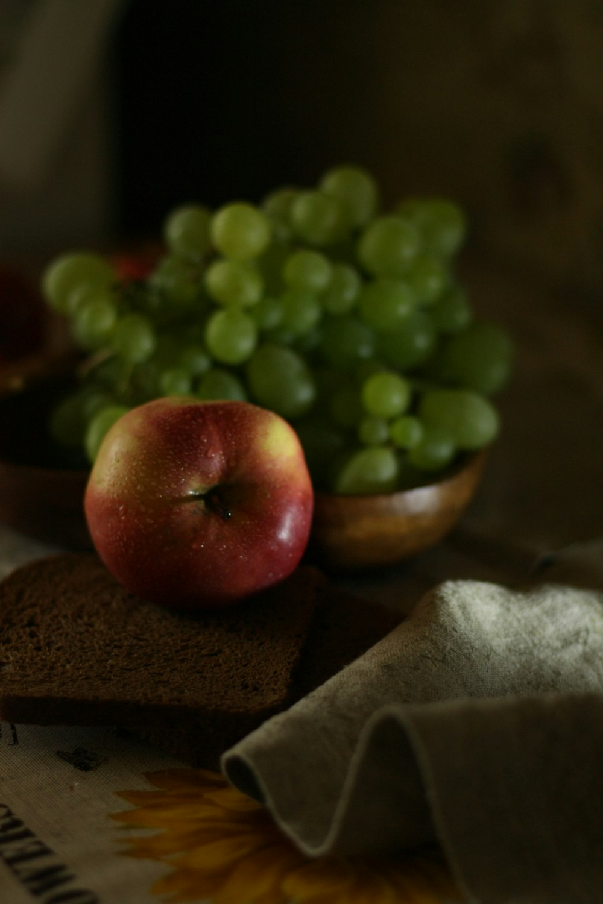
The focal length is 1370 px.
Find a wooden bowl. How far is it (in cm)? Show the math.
Pixel: (391, 519)
Edge pixels: (312, 548), (476, 486)
Apparent size = √((476 - 312)² + (548 - 486)²) = 175 px
Actual size ≈ 6.1 cm
Distance = focal length · actual size / apparent size = 1370 · 6.1 / 175 = 47.8 cm
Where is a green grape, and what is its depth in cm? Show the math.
Pixel: (474, 358)
Edge pixels: (429, 372), (512, 347)
Apparent size = √((512 - 429)² + (372 - 347)²) = 87 px
Actual size ≈ 3.5 cm
Distance = focal length · actual size / apparent size = 1370 · 3.5 / 87 = 55.1 cm
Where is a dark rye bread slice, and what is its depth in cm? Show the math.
Pixel: (311, 669)
Edge pixels: (172, 752), (383, 605)
Apparent size = √((383 - 172)² + (752 - 605)²) = 257 px
Actual size ≈ 8.1 cm
Distance = focal length · actual size / apparent size = 1370 · 8.1 / 257 = 43.2 cm
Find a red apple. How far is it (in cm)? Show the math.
Pixel: (200, 502)
Edge pixels: (84, 507), (312, 495)
Apparent size = √((312 - 84)² + (507 - 495)²) = 228 px
Actual size ≈ 7.2 cm
Distance = focal length · actual size / apparent size = 1370 · 7.2 / 228 = 43.3 cm
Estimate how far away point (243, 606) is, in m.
0.441
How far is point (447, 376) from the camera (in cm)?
54.8
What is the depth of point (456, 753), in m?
0.348
